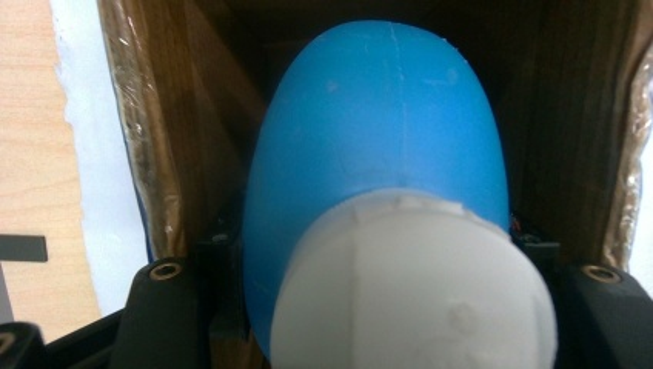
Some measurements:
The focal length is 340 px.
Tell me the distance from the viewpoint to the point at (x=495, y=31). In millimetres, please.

116 millimeters

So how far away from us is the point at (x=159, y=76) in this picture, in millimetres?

69 millimeters

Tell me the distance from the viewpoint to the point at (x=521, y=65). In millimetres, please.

104 millimeters

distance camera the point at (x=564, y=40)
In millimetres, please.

85 millimeters

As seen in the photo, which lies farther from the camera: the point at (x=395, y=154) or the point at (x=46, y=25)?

the point at (x=46, y=25)

